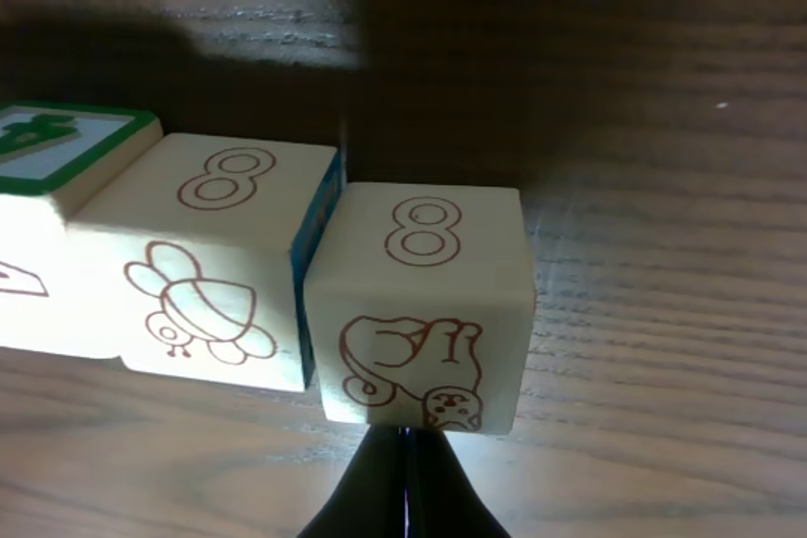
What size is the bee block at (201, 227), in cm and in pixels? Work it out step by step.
Physical size ≈ 3.9 cm
Edge pixels: (183, 377), (213, 137)
Apparent size = √((213 - 183)² + (377 - 137)²) = 242 px
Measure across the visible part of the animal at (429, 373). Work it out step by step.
Physical size ≈ 1.8 cm
Edge pixels: (352, 370), (480, 375)
Apparent size = √((480 - 352)² + (375 - 370)²) = 128 px
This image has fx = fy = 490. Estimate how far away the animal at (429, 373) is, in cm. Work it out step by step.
Depth = focal length · physical size / apparent size = 490 · 1.8 / 128 = 6.9 cm
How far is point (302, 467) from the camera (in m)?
0.148
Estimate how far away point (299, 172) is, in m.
0.073
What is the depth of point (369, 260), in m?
0.066
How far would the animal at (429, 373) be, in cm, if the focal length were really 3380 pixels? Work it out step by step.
Depth = focal length · physical size / apparent size = 3380 · 1.8 / 128 = 47.5 cm
